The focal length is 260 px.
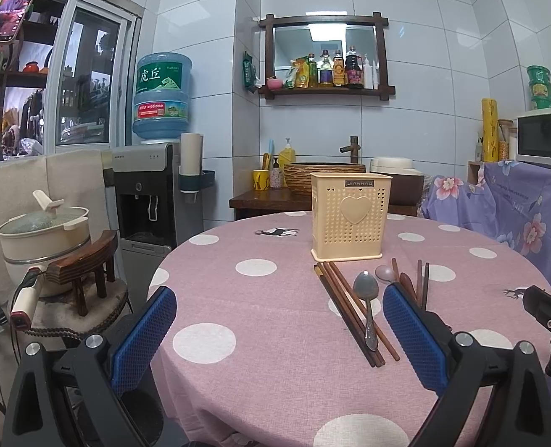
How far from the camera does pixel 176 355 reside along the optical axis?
8.83 inches

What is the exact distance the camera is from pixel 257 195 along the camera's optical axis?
117.7 cm

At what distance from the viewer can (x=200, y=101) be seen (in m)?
1.077

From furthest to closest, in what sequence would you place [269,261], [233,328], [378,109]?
[378,109]
[269,261]
[233,328]

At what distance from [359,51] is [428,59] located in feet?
1.411

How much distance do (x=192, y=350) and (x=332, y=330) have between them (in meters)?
0.155

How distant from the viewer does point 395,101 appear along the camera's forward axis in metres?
1.224

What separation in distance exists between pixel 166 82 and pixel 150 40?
508 mm

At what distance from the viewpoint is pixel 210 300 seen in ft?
1.096

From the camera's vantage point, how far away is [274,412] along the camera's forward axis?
16.5cm

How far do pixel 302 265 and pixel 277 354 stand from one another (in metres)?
0.225

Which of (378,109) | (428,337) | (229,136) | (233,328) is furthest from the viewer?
(378,109)

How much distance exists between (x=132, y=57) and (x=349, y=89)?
1.150m

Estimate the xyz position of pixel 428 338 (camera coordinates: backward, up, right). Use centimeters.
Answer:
(-6.7, -3.8, 4.9)

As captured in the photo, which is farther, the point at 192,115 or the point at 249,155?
the point at 249,155

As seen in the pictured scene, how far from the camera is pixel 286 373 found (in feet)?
0.689

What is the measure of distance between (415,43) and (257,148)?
1.179 metres

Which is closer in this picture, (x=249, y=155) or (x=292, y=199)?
(x=292, y=199)

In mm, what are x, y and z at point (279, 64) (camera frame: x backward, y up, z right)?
(-1329, 947, 20)

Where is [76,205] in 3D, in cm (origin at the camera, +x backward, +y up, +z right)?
(-78.9, 6.1, -77.9)

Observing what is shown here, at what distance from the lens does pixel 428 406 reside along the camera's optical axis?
0.146 m

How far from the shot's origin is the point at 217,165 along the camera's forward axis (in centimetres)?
114.3

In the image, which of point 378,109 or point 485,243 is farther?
point 378,109
